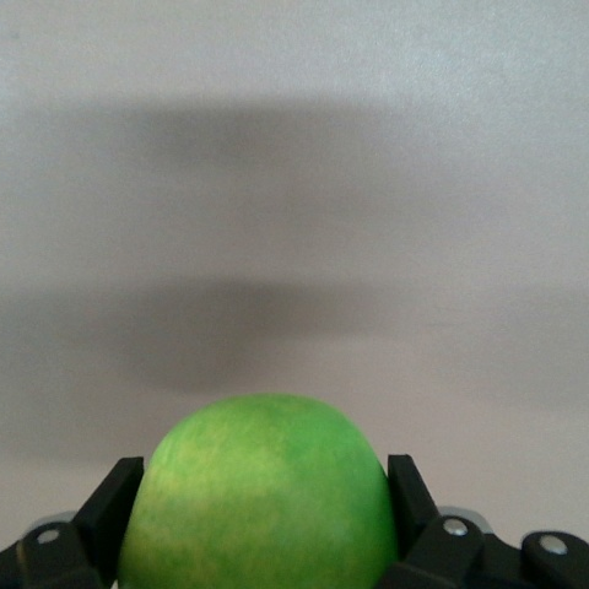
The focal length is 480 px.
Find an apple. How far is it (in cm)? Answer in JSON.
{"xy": [263, 493], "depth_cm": 11.4}
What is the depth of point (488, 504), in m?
0.339
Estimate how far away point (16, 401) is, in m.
0.339
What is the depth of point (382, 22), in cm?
22.9
